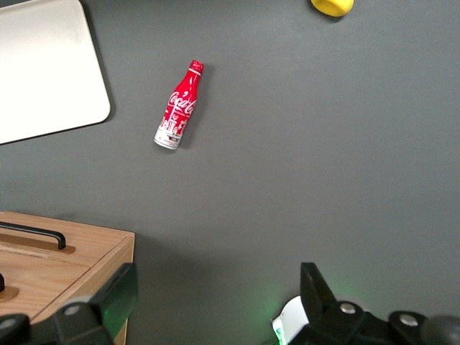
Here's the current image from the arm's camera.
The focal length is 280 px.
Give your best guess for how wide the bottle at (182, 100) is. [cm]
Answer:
My estimate is 5.1 cm.
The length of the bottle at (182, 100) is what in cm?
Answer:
About 18.5 cm.
